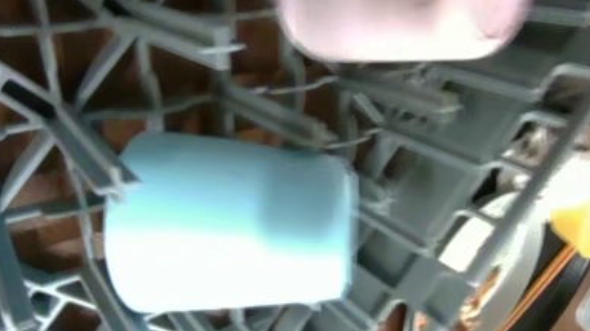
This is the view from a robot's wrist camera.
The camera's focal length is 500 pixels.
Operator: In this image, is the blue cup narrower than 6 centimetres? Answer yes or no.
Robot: no
